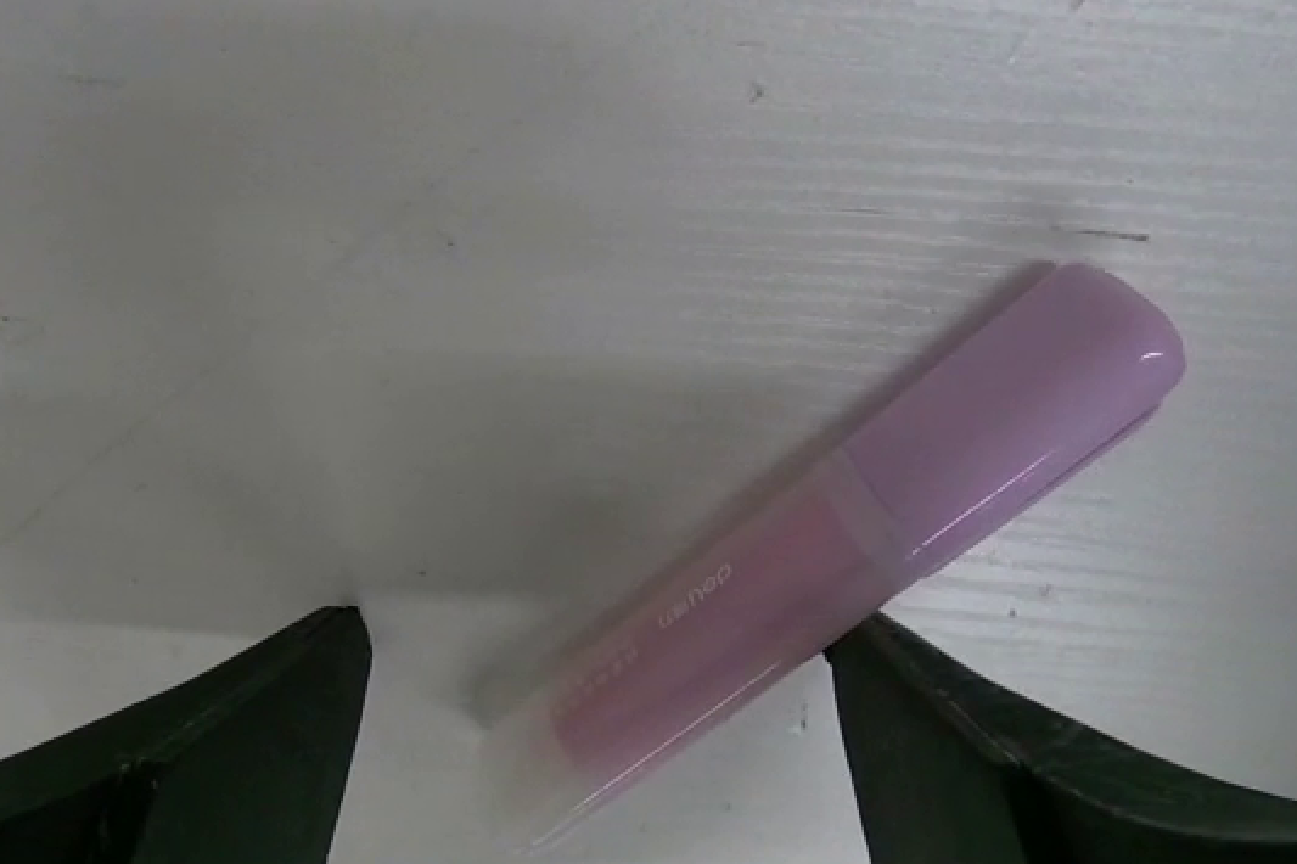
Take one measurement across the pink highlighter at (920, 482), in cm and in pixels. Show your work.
Real span ≈ 12.7 cm
Opposite edges: (499, 808), (1152, 304)
Span in the image = √((1152 - 499)² + (808 - 304)²) = 825 px
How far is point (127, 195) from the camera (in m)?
0.12
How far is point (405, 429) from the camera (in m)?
0.14
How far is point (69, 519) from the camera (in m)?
0.14
